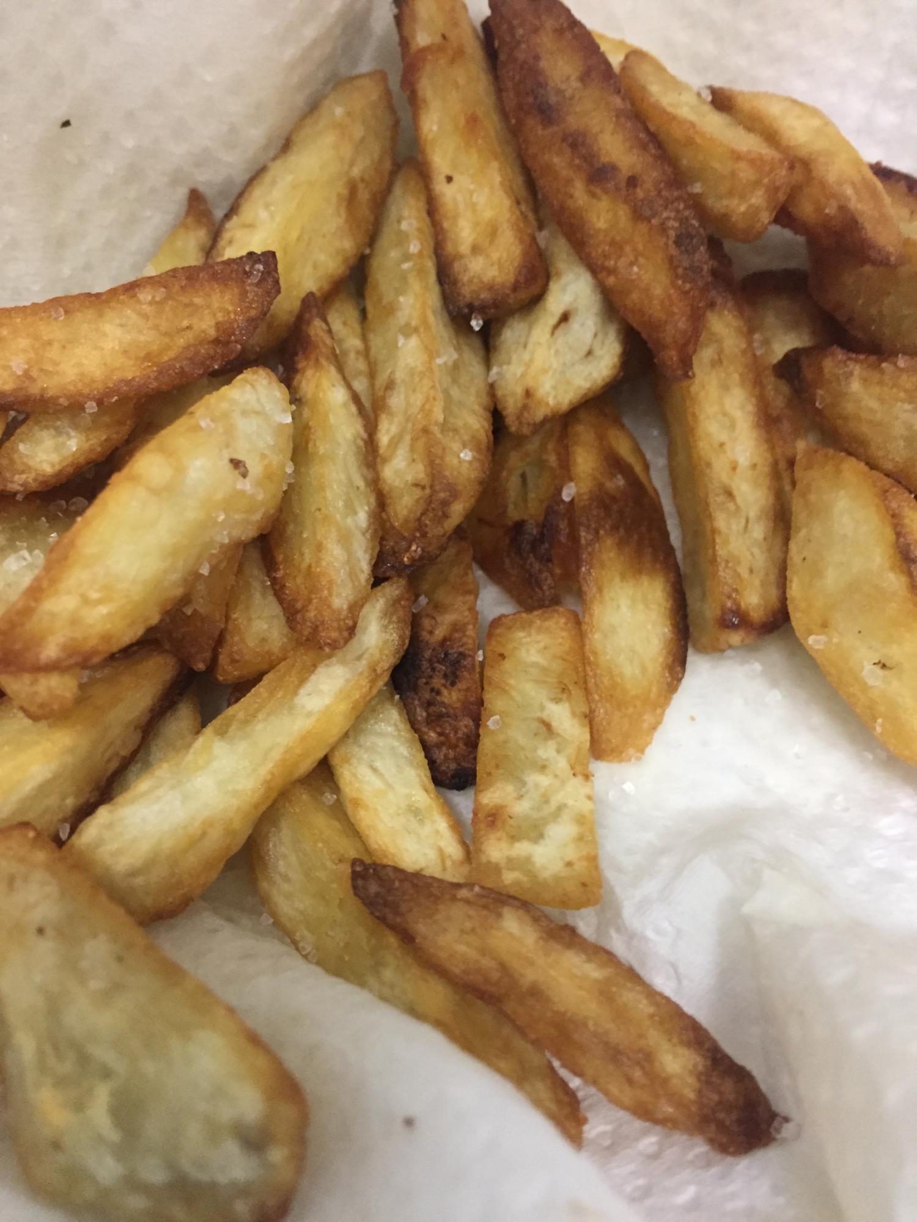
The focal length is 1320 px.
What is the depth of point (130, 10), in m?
0.199
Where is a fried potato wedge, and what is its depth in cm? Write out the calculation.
Location: (576, 1004)
Edge pixels: (356, 861), (770, 1136)
Span in the image = √((770 − 356)² + (1136 − 861)²) = 497 px
True span ≈ 6.2 cm
Depth = focal length × true span / span in the image = 1320 × 6.2 / 497 = 16.5 cm
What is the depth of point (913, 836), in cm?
18.9
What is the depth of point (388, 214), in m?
0.208
